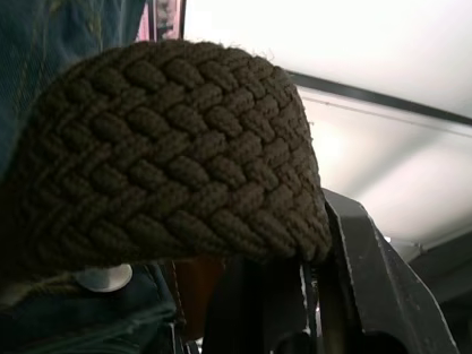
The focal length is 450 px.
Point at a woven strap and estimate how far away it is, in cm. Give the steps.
Position in the image: (164, 150)
Endpoints: (104, 54), (133, 260)
Span in the image = √((133 - 104)² + (260 - 54)²) = 208 px
True span ≈ 3.0 cm
Depth = focal length × true span / span in the image = 450 × 3.0 / 208 = 6.5 cm
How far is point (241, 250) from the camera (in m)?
0.063
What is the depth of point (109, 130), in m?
0.061
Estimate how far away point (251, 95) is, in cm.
6.9
